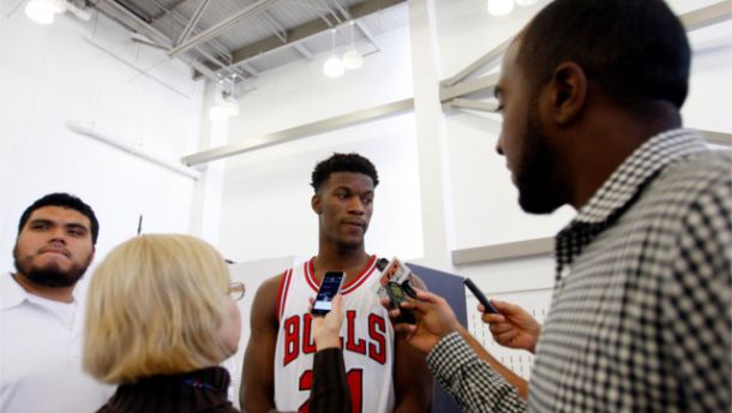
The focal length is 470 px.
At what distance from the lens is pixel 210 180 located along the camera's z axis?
264 inches

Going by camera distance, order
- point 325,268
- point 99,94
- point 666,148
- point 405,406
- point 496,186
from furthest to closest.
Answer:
1. point 99,94
2. point 496,186
3. point 325,268
4. point 405,406
5. point 666,148

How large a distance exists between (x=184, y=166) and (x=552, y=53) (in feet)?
21.0

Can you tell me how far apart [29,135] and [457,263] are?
4570 mm

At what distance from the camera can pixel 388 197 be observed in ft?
17.6

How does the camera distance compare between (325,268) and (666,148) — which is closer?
(666,148)

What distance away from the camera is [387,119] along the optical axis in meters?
5.63

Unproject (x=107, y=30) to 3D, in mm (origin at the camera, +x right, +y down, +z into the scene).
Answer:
(-3304, -2246, 5980)

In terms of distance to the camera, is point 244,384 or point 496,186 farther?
point 496,186

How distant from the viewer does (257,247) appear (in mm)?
6258

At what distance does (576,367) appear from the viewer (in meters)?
0.61

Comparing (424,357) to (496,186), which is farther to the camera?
(496,186)

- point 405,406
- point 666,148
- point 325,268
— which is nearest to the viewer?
point 666,148

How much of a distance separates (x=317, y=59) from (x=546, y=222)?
3969 mm

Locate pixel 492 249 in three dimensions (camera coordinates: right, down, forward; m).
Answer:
(1.19, 0.40, 4.39)

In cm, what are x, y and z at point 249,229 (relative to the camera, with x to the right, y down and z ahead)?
(-160, 32, 641)

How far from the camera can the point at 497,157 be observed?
471 cm

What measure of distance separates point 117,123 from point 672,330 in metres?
6.44

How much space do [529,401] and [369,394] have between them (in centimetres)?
95

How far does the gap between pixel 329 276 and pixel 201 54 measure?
6.17 metres

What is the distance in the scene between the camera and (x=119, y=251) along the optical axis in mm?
1116

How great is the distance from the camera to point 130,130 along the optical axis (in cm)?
598

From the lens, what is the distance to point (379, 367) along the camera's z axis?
65.4 inches
